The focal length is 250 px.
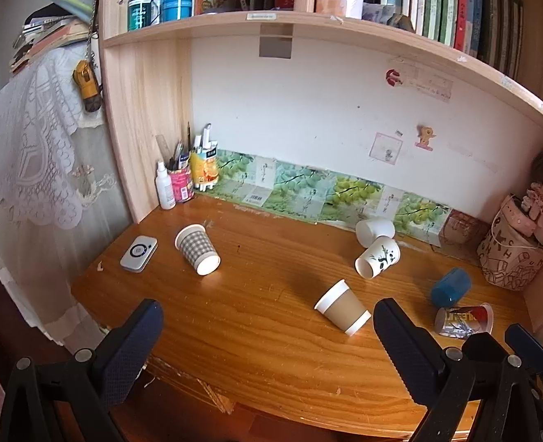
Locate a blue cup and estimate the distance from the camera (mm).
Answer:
(450,287), 424 mm

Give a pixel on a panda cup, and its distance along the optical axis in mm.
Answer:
(377, 258), 480 mm

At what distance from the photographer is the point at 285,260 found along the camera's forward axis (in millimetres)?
536

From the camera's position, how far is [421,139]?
1.696 feet

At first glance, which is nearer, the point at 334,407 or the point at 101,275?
the point at 334,407

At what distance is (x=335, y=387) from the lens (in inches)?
12.79

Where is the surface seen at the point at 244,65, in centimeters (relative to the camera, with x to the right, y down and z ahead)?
(-6.8, -40.2, 56.1)

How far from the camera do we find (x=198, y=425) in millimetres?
753

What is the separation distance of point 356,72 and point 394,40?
0.310 metres

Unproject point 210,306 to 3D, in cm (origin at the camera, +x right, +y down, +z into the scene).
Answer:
(-11.1, 15.5, 43.3)

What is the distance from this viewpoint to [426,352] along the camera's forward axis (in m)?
0.065

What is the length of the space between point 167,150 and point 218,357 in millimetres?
532

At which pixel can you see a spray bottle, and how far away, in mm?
[165,186], 617 mm

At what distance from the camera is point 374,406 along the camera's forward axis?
29.3cm

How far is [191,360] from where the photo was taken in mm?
346

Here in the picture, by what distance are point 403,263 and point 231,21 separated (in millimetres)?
599

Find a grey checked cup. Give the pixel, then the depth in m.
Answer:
(198,249), 0.467 m

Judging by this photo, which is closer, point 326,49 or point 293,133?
point 326,49

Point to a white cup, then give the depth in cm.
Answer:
(375,230), 55.1 cm

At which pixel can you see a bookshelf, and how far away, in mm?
(306, 22), 233 mm

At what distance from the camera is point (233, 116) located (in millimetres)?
658

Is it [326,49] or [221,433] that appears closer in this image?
[326,49]

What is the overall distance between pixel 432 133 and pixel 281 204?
1.463ft
